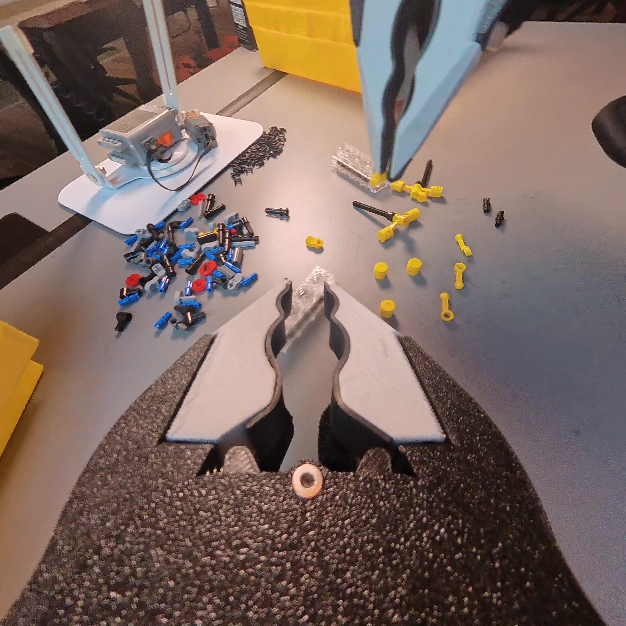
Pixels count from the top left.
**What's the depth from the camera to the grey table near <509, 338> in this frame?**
around 17.4 centimeters

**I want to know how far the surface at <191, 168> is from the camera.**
around 31.2 centimeters

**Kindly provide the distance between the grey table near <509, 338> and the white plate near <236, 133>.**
around 38.0 centimeters

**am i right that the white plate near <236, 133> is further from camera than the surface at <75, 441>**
yes

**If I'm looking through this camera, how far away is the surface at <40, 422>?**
around 17.9 centimeters

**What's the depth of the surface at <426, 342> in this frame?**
around 17.9 centimeters

